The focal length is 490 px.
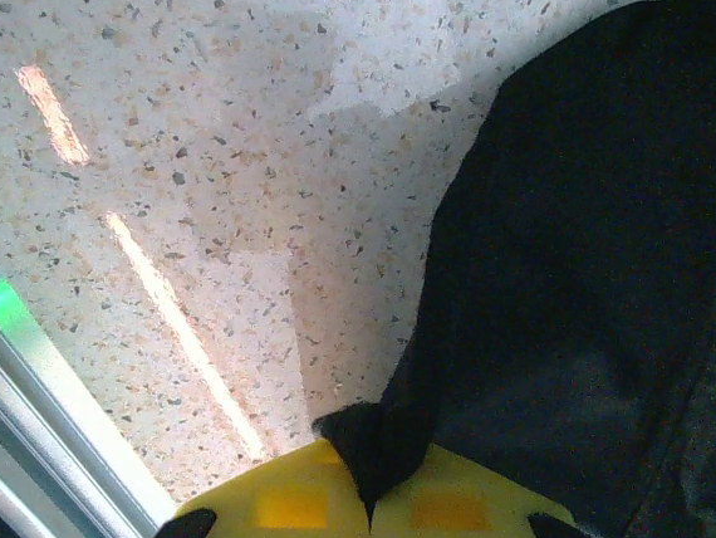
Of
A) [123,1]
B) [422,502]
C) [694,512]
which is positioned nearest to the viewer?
[422,502]

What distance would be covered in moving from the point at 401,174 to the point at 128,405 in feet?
0.39

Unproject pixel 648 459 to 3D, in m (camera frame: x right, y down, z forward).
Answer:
(0.122, 0.079, 0.199)

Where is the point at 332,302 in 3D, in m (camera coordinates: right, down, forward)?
(-0.008, 0.011, 0.160)

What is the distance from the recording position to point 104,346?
0.15 meters

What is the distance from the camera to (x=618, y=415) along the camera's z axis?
18.8 centimetres

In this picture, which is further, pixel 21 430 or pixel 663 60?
pixel 21 430

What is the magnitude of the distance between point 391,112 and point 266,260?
57 millimetres

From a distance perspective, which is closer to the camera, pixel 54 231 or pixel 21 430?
pixel 54 231

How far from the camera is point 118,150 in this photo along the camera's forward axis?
13.3 cm

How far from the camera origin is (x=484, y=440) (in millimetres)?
178

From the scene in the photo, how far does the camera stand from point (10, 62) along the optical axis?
122 millimetres

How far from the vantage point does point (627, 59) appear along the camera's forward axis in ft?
0.46

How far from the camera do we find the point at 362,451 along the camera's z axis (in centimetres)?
8.0

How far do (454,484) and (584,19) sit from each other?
0.13 meters

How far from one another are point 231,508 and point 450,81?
0.12 meters

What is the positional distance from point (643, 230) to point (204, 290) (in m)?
0.15

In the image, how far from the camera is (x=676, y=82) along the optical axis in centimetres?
14.7

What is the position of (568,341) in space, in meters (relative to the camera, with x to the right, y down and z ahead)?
(0.073, 0.025, 0.168)

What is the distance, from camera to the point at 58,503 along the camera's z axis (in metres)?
0.19

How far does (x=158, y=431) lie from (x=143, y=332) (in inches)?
1.55

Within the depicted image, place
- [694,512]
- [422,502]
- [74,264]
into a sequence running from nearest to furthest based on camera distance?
[422,502] < [74,264] < [694,512]
